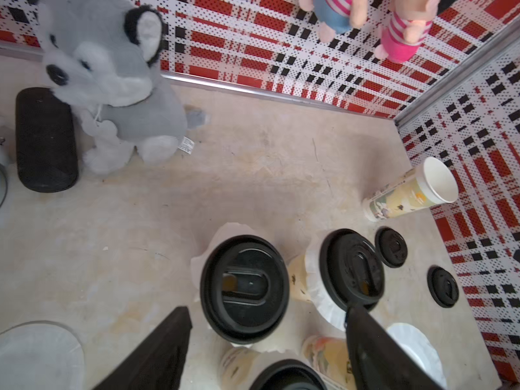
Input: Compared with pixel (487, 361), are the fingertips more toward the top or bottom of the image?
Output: Top
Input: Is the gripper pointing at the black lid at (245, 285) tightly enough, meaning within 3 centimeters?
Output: No
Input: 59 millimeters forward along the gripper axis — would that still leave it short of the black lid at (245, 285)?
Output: Yes
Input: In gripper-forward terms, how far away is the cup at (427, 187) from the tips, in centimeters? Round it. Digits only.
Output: 29
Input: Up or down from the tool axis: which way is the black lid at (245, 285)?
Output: down
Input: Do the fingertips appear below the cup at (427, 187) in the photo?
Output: Yes
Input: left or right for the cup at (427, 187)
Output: right
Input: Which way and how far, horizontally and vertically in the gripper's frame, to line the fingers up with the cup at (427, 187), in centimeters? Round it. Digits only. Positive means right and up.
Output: [29, -8]
